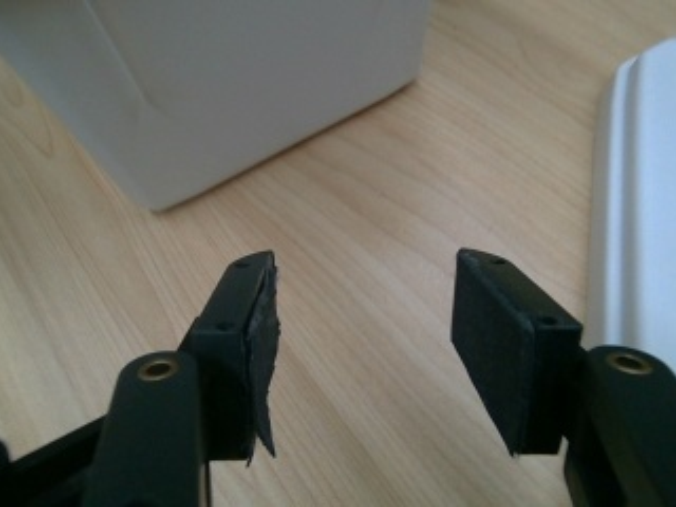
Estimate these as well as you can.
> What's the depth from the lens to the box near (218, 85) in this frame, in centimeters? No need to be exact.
Maybe 17cm.
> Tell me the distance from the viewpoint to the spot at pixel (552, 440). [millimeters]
About 75mm from the camera.
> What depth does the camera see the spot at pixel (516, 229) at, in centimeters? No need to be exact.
The camera is 20cm from the spot at pixel (516, 229).
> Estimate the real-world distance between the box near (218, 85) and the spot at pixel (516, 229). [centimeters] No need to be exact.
Roughly 13cm.
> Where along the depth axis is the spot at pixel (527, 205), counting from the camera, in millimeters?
Roughly 201mm from the viewpoint.
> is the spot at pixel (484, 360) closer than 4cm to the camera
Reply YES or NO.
NO
